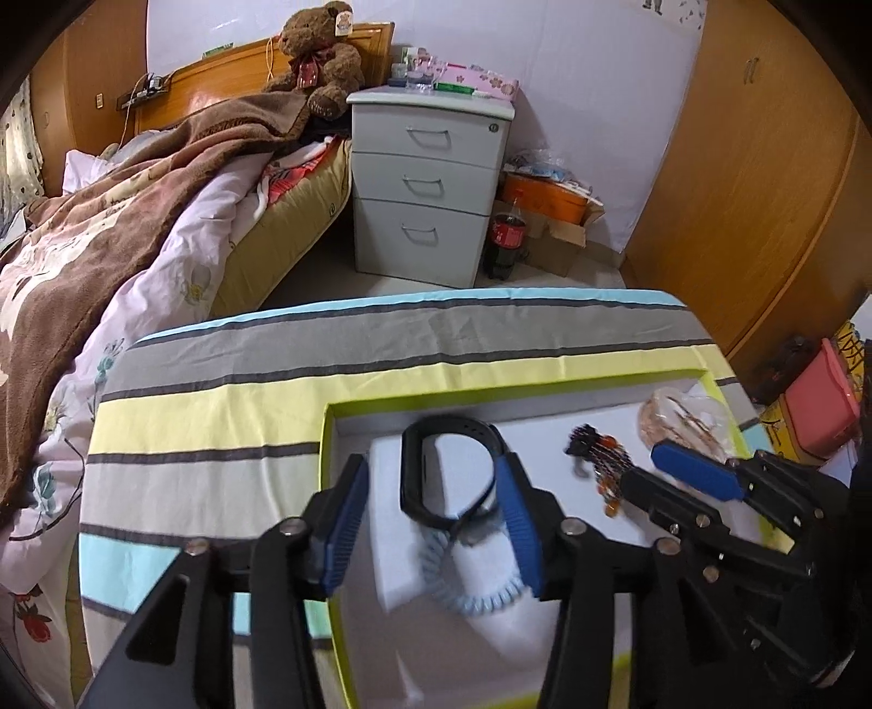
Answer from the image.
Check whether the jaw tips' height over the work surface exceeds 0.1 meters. No
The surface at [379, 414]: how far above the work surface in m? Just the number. 0.021
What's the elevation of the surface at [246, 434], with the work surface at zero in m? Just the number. 0.000
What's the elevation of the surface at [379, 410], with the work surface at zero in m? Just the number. 0.023
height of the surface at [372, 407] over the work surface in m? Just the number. 0.026
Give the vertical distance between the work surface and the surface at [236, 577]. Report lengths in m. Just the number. 0.083
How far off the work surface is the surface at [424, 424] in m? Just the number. 0.016
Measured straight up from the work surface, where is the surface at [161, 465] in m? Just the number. 0.000
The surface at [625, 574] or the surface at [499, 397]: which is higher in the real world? surface at [625, 574]
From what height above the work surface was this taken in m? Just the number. 0.169
